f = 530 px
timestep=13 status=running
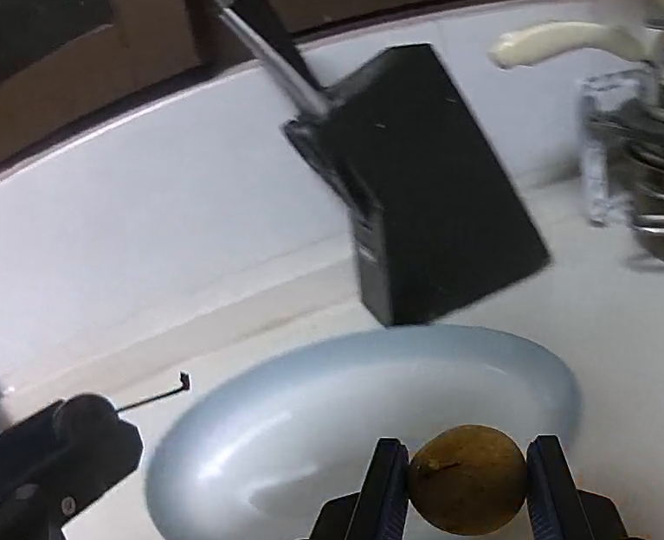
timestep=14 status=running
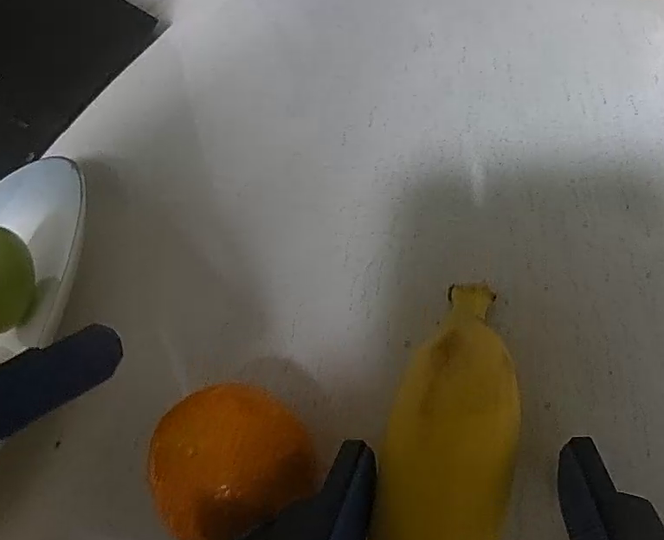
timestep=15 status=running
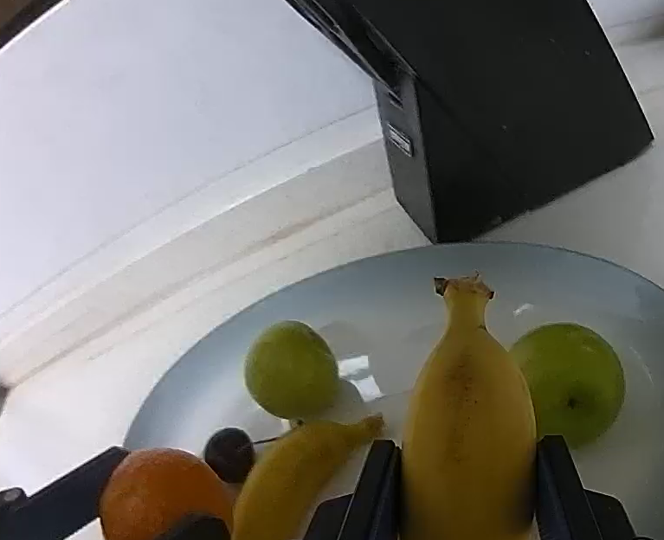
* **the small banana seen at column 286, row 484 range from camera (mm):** 220
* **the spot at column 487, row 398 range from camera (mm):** 105
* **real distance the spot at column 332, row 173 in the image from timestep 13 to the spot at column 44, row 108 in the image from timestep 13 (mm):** 316
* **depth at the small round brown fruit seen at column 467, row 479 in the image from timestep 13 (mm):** 106
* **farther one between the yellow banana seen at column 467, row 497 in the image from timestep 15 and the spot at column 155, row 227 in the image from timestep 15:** spot at column 155, row 227 in the image from timestep 15
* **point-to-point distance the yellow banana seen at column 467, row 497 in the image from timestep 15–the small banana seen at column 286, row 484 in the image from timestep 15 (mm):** 142
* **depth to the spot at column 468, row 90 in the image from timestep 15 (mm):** 264
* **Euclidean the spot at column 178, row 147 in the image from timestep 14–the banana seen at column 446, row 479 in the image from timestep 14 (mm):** 211
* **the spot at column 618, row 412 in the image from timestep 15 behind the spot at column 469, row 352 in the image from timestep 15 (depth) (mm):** 64
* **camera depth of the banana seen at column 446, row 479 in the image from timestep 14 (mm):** 102
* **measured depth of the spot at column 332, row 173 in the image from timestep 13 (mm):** 408
